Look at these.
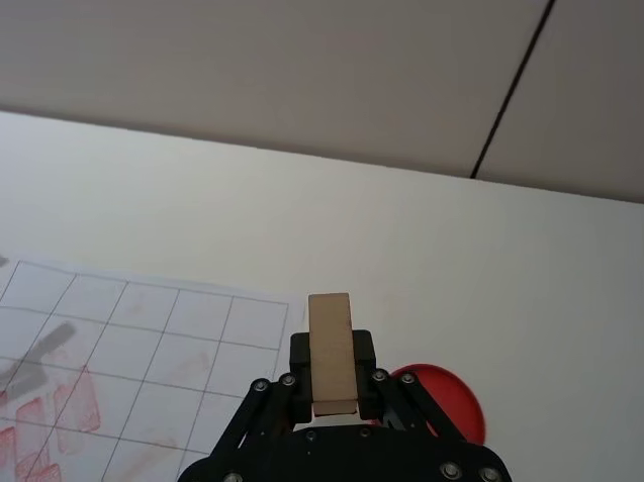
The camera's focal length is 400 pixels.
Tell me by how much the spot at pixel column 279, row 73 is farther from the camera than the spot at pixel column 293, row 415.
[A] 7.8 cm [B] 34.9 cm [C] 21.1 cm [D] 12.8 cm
[C]
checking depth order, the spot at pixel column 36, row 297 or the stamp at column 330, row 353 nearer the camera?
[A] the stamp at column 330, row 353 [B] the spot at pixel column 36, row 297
[A]
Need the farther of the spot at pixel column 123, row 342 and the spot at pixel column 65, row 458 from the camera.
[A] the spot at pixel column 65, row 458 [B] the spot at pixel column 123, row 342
[B]
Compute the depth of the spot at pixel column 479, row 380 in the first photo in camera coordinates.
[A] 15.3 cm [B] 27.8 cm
[B]
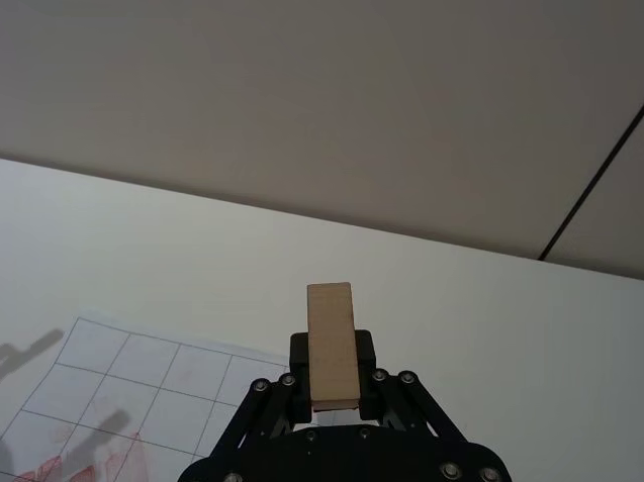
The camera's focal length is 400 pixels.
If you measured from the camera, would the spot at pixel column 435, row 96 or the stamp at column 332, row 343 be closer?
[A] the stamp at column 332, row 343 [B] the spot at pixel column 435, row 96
[A]
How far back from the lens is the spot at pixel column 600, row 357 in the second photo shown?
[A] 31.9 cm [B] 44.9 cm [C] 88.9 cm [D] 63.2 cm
[A]
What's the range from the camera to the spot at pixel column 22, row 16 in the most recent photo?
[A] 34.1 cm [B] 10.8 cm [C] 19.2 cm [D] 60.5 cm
[A]
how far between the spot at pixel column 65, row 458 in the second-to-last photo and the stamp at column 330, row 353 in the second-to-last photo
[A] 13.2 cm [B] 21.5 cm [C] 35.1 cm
[B]
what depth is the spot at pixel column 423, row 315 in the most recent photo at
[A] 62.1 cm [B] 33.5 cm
[B]
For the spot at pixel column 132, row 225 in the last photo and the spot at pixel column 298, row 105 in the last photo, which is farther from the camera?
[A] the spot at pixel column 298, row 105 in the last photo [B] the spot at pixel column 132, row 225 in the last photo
[B]
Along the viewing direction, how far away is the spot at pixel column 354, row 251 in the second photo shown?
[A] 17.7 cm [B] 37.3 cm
[B]
